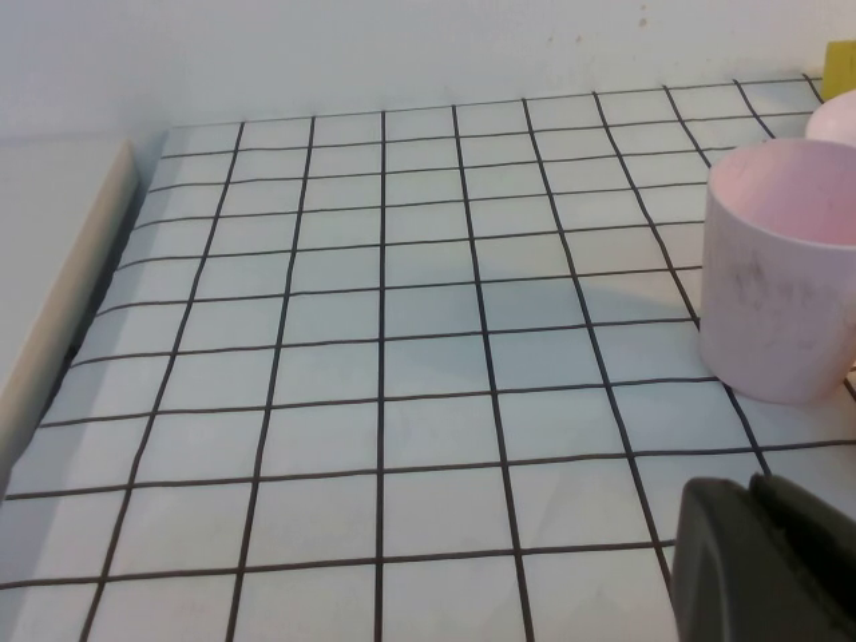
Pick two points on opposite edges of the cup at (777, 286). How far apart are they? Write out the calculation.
Physical size ~ 10.9 cm
Endpoints: (777, 139), (777, 401)
Size in the image = 401 - 139 = 262 px
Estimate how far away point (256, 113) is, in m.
0.588
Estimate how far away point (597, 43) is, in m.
0.571
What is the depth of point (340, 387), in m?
0.375
